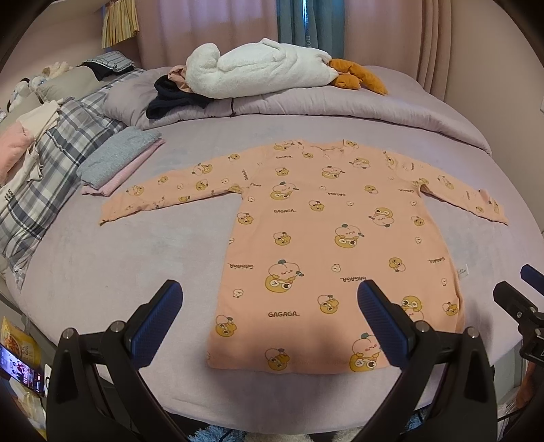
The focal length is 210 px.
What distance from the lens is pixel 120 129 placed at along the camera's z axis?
60.5 centimetres

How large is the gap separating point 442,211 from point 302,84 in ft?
1.75

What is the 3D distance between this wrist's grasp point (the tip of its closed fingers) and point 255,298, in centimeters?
11.1

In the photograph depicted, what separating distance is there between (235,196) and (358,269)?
0.22 m

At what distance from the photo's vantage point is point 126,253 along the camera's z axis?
272mm

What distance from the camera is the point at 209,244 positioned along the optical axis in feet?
0.92

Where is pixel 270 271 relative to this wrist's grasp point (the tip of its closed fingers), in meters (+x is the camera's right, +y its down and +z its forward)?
(-0.004, 0.025, 0.116)

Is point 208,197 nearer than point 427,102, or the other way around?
point 208,197

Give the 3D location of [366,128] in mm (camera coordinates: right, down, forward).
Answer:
(257, -262, 498)

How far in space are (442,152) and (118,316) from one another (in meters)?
0.83

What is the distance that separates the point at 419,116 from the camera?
510mm

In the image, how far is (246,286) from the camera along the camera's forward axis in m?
0.24

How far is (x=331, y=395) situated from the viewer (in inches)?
5.89

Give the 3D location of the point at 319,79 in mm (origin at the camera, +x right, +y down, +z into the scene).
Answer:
(150, -471, 560)

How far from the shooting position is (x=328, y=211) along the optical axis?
1.003ft

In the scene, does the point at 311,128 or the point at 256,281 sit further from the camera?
the point at 311,128

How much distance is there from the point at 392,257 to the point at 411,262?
0.03m

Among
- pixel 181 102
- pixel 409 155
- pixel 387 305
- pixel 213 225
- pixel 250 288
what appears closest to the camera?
pixel 387 305

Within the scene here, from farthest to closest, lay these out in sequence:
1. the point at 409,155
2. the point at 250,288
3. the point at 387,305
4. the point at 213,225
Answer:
1. the point at 409,155
2. the point at 213,225
3. the point at 250,288
4. the point at 387,305

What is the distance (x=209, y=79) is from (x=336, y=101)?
1.225 ft

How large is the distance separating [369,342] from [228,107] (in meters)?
0.68

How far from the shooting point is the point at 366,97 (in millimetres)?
510

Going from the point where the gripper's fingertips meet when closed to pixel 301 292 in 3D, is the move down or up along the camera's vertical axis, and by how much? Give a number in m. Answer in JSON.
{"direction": "down", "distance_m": 0.045}

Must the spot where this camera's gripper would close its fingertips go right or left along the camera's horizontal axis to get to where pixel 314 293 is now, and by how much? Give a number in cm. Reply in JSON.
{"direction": "right", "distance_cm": 4.7}

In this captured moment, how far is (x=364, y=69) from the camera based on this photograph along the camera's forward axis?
1.883ft

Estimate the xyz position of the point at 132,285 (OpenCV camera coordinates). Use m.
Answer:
(-0.201, 0.090, 0.236)

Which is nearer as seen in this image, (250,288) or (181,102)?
(250,288)
